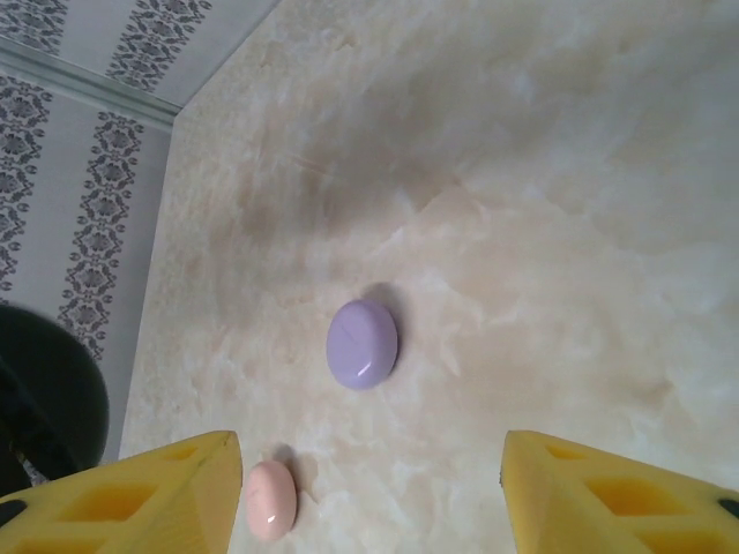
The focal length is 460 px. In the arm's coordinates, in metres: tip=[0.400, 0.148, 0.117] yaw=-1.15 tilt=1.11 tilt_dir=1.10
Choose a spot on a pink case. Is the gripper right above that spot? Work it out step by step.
Pink case: at (271, 500)
Where the gripper would land: (607, 443)
Gap right in the picture ≈ -0.207 m
Gap up in the picture ≈ -0.037 m
Picture right, in the arm's axes = (cos(yaw), sin(yaw)) = (cos(-1.15), sin(-1.15)) = (0.408, -0.913)
Picture up, in the arm's axes = (-sin(yaw), cos(yaw)) = (0.913, 0.408)
Move = gap right × picture right + gap up × picture up = -0.207 × (0.408, -0.913) + (-0.037) × (0.913, 0.408) = (-0.118, 0.174) m
New position = tip + move = (0.400, 0.148) + (-0.118, 0.174) = (0.282, 0.322) m
Length of the move = √((-0.118)² + 0.174²) = 0.210 m
Lined up (within 0.02 m)? 0.210 ≥ 0.02, so no
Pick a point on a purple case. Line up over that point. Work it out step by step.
Purple case: at (360, 342)
Where the gripper would land: (607, 443)
Gap right in the picture ≈ -0.108 m
Gap up in the picture ≈ 0.050 m
Picture right, in the arm's axes = (cos(yaw), sin(yaw)) = (cos(-1.15), sin(-1.15)) = (0.408, -0.913)
Picture up, in the arm's axes = (-sin(yaw), cos(yaw)) = (0.913, 0.408)
Move = gap right × picture right + gap up × picture up = -0.108 × (0.408, -0.913) + 0.050 × (0.913, 0.408) = (0.002, 0.119) m
New position = tip + move = (0.400, 0.148) + (0.002, 0.119) = (0.402, 0.267) m
Length of the move = √(0.002² + 0.119²) = 0.119 m
Lined up before moving (within 0.02 m)? 0.119 ≥ 0.02, so no
